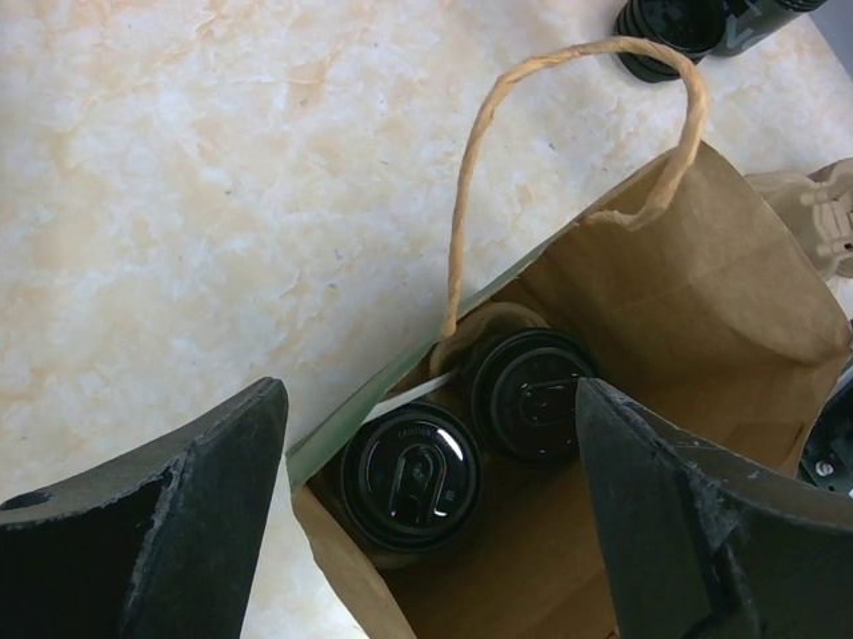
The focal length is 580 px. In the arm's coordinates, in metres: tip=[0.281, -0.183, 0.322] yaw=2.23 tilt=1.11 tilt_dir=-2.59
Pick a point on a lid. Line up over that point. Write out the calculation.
Lid: at (409, 458)
Going straight down, the gripper lands at: (356, 428)
Gap right in the image ~ 0.030 m
Gap up in the image ~ -0.017 m
Image right, in the arm's axes = (cos(yaw), sin(yaw)) = (cos(2.23), sin(2.23)) = (-0.612, 0.790)
Image up, in the arm's axes = (-sin(yaw), cos(yaw)) = (-0.790, -0.612)
Move = gap right * image right + gap up * image up = 0.030 * (-0.612, 0.790) + (-0.017) * (-0.790, -0.612) = (-0.005, 0.034) m
New position = tip + move = (0.281, -0.183) + (-0.005, 0.034) = (0.276, -0.149) m
Length of the move = sqrt((-0.005)**2 + 0.034**2) = 0.034 m
Lined up already (within 0.02 m)? 0.034 >= 0.02, so no
